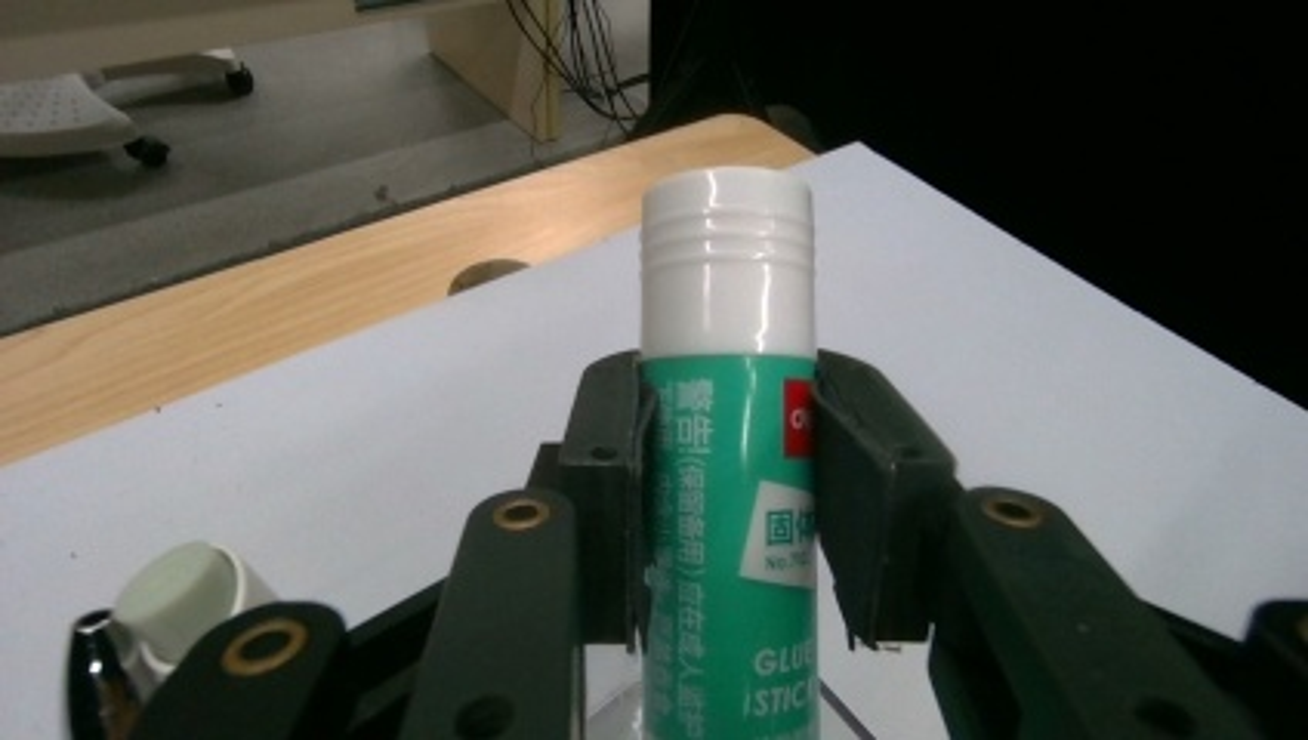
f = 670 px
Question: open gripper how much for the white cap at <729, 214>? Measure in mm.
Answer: about 21 mm

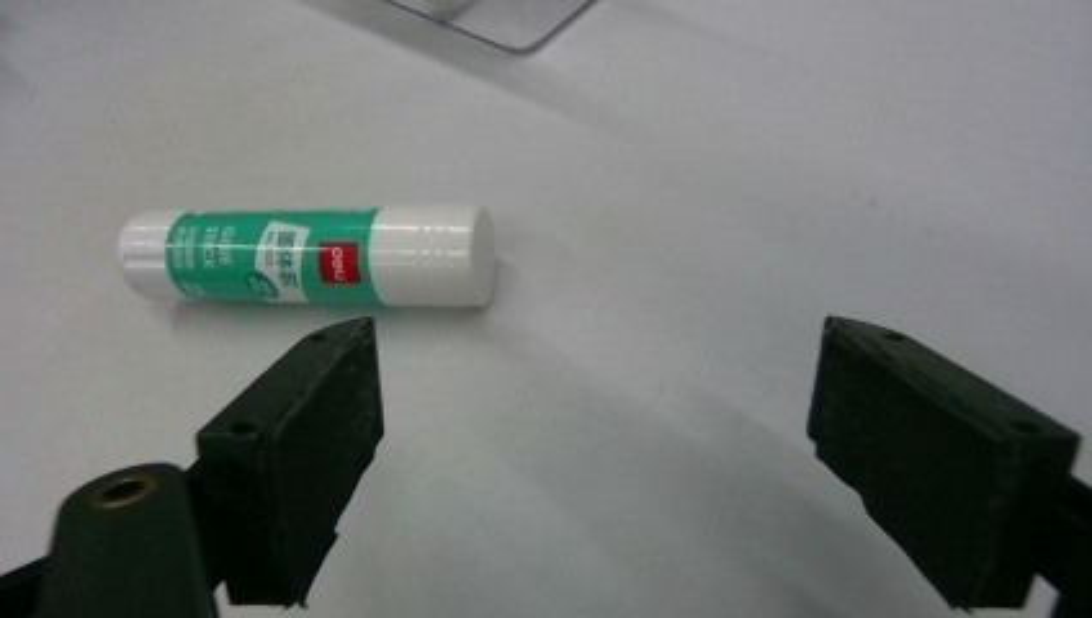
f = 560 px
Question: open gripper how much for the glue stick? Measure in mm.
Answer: about 23 mm

